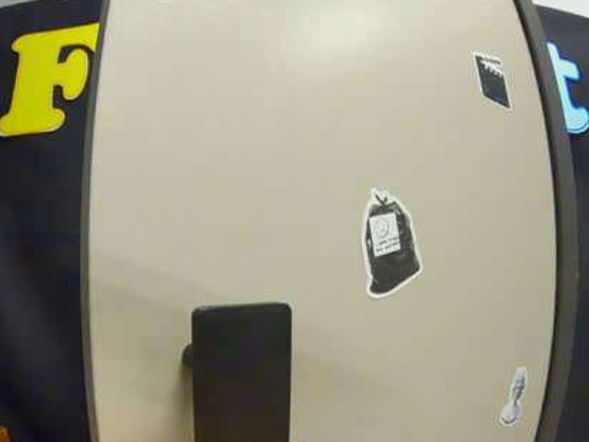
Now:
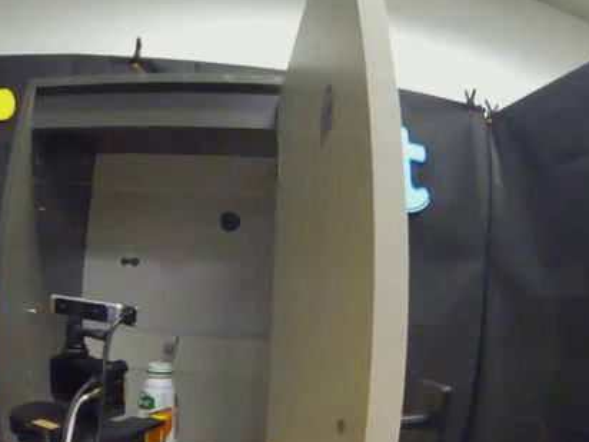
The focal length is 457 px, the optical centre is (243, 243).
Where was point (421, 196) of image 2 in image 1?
[581, 116]
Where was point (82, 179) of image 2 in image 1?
hidden
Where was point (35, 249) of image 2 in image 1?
hidden
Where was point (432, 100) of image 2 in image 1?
[570, 17]
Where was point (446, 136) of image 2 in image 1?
out of view
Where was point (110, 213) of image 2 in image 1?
hidden
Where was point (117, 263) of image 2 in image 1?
hidden
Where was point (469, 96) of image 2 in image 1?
out of view
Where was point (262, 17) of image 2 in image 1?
out of view
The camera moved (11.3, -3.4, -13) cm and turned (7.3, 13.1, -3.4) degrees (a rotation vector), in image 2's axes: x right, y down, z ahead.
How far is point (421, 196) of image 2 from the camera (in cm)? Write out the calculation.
Match in image 1: (581, 116)
Lens distortion: too large to triangulate
Estimated depth ≈ 108.2 cm
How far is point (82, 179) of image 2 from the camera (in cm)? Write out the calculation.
Match in image 1: hidden, so can't triangulate
Estimated depth ≈ 76.7 cm
